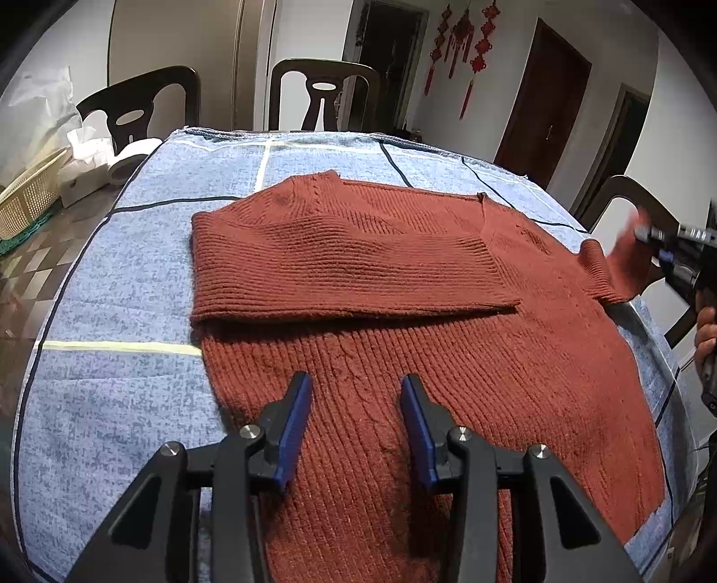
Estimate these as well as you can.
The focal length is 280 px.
How far is the spot at pixel x=210, y=332 to the rust-red knit sweater at pixel x=403, y=323 in meters? Just the number.

0.107

Next: depth of the spot at pixel x=196, y=140 minus depth of the rust-red knit sweater at pixel x=403, y=323. Use meters. Just the number.

0.155

Estimate the real-world distance between the spot at pixel x=196, y=140 and the spot at pixel x=355, y=136. Use meters. Just the number.

0.249

Could you estimate how far the spot at pixel x=210, y=332 is from the camera in meters? Just the number.

0.132

For this image, determine the depth of the spot at pixel x=523, y=322. Use meters. Just the number.

0.174

I'd like to know the distance between the spot at pixel x=303, y=470 and the spot at pixel x=407, y=173. Use meters. Just the number.

0.349

